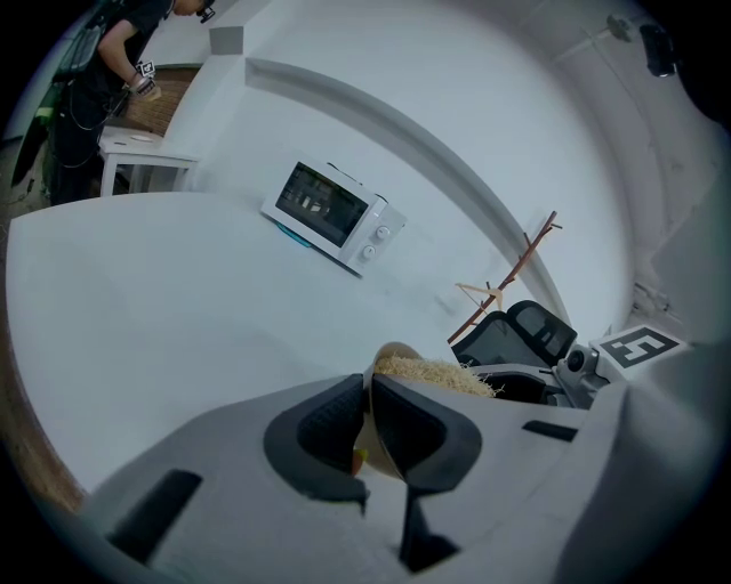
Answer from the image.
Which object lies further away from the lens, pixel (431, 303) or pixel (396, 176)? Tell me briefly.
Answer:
Pixel (431, 303) is farther.
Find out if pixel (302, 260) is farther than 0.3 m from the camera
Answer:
Yes.
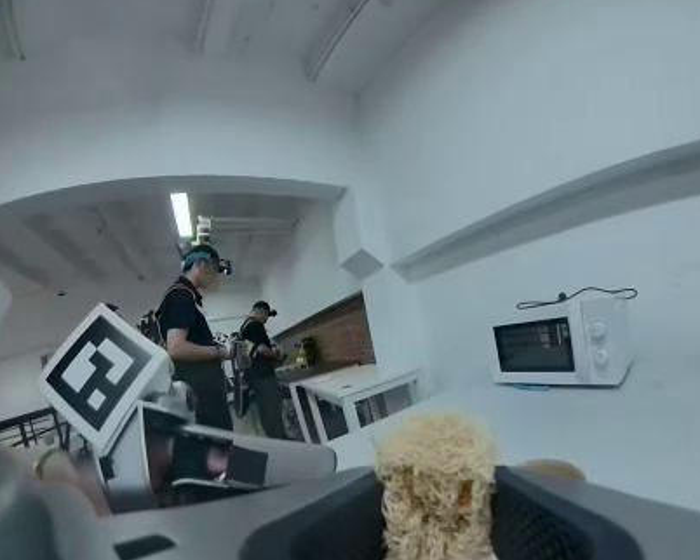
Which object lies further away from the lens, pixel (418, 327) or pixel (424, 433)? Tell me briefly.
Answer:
Pixel (418, 327) is farther.
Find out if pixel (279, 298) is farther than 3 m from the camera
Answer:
Yes.
